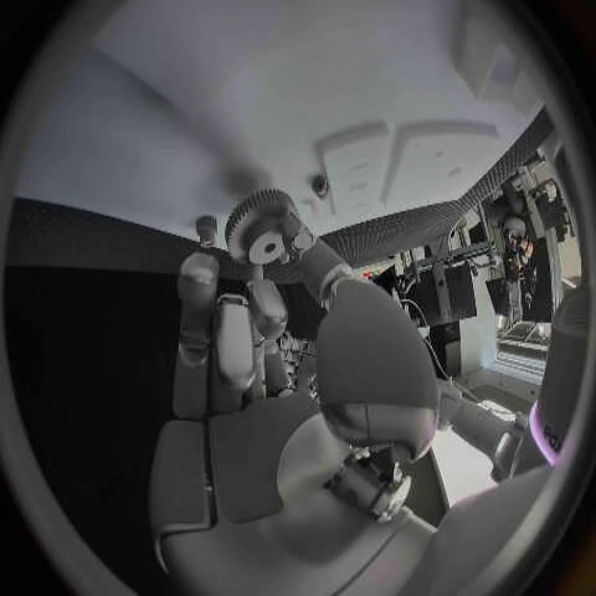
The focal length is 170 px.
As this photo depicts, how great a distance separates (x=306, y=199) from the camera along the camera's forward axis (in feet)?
0.53

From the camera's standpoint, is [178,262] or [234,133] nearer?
[234,133]

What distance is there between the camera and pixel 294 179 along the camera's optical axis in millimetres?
129

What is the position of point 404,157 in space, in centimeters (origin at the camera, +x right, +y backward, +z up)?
(9.5, -10.5, 9.5)

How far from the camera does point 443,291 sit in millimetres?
820

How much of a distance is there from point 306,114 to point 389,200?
15.2 cm

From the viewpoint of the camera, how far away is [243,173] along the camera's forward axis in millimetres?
108

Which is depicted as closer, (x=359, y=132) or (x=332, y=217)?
(x=359, y=132)

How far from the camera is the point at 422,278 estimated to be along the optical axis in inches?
38.54

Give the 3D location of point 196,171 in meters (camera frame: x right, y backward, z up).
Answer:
(-0.065, -0.091, 0.068)

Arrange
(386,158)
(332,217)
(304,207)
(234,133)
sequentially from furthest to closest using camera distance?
(332,217) > (304,207) > (386,158) > (234,133)

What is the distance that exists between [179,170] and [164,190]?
21 millimetres

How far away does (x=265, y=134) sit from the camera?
0.273 ft

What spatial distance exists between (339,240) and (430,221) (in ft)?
0.70

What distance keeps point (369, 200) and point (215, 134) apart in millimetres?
167

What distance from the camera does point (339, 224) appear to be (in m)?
0.23

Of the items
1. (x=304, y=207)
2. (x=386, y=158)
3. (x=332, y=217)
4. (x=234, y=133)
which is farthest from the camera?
(x=332, y=217)

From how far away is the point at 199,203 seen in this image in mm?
120

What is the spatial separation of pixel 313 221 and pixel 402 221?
0.19 m

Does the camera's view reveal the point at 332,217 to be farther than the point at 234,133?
Yes

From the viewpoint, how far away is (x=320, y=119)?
79mm

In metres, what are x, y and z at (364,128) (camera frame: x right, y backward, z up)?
(0.048, -0.084, 0.090)

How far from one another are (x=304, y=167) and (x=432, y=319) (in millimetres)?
1222
